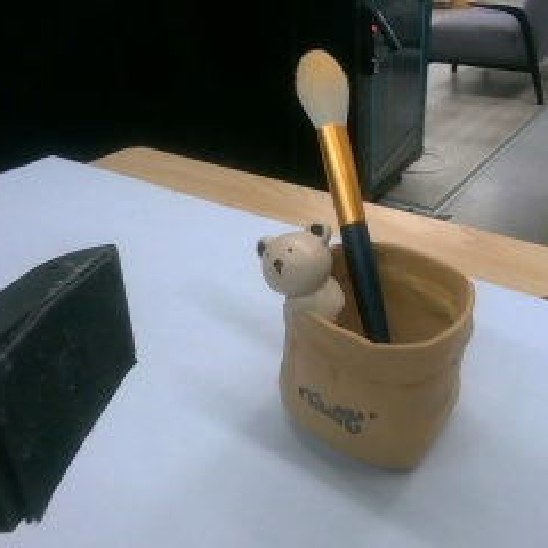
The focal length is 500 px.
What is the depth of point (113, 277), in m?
0.082
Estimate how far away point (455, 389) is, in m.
0.218
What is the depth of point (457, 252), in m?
0.401
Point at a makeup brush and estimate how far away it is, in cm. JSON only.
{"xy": [320, 81], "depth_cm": 22.8}
